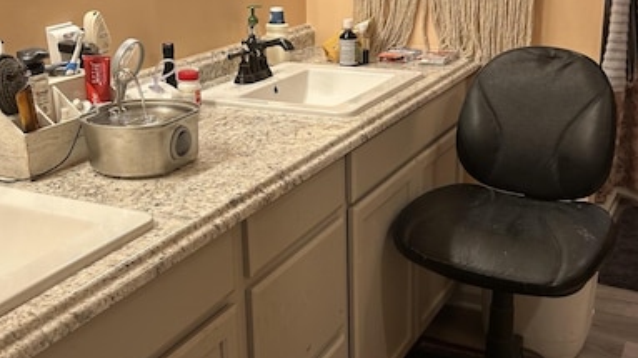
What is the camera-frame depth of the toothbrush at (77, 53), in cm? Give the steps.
Edges: (79, 31), (73, 74)
Real span across the line of sight ≈ 9.4 cm
Span in the image = √((79 − 73)² + (74 − 31)²) = 43 px
Focal length ≈ 840 px
Depth = focal length × real span / span in the image = 840 × 9.4 / 43 = 183.6 cm
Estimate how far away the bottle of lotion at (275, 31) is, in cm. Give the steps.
Edges: (276, 5), (277, 64)
Real span across the line of sight ≈ 18.6 cm
Span in the image = √((277 − 276)² + (64 − 5)²) = 59 px
Depth = focal length × real span / span in the image = 840 × 18.6 / 59 = 264.8 cm
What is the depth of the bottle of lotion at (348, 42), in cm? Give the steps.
Edges: (348, 18), (348, 66)
Real span across the line of sight ≈ 15.5 cm
Span in the image = 66 − 18 = 48 px
Depth = focal length × real span / span in the image = 840 × 15.5 / 48 = 271.2 cm
